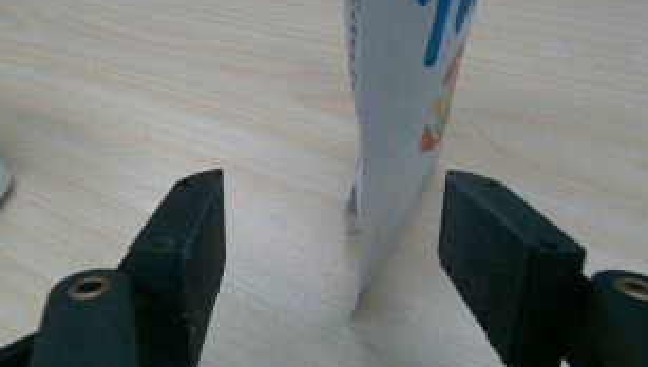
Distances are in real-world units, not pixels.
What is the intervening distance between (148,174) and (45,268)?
2.28 inches

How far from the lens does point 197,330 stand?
77mm

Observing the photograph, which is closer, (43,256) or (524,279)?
(524,279)

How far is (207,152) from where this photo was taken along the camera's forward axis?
0.215 m

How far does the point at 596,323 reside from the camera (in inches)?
2.62

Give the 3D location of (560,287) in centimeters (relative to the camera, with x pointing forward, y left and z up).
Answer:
(7.4, -3.7, -1.6)

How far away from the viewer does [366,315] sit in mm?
163

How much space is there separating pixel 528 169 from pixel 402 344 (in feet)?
0.323

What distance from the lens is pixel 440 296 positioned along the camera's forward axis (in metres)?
0.167

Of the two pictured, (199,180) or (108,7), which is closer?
(199,180)

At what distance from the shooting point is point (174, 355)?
2.86 inches

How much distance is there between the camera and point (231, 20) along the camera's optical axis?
0.290m

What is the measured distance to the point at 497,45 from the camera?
26.3cm

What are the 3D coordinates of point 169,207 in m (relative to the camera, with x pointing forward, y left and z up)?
(0.082, 0.028, -0.004)

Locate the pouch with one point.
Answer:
(402,81)

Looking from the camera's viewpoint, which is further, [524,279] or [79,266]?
[79,266]

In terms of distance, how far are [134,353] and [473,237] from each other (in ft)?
0.209

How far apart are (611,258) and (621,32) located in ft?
0.521
